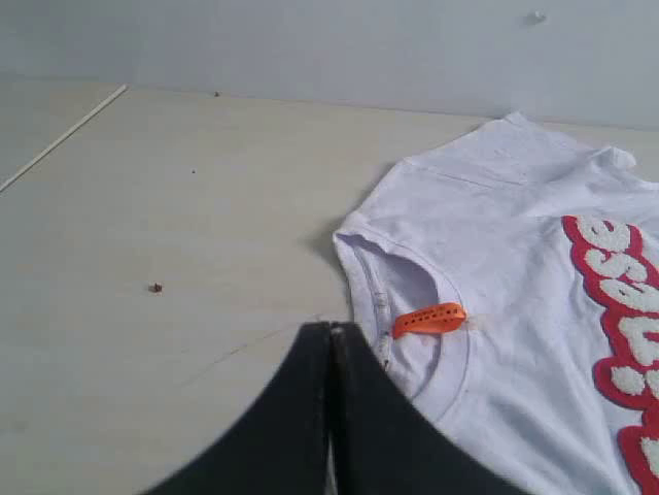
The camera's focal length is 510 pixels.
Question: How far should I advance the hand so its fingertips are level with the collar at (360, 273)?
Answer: about 254mm

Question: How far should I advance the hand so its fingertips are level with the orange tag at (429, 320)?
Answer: about 191mm

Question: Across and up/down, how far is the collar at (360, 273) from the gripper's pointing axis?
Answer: 24mm to the right and 102mm down

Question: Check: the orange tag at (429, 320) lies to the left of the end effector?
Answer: nope

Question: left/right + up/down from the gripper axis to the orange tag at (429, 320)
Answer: 66mm to the right and 105mm down

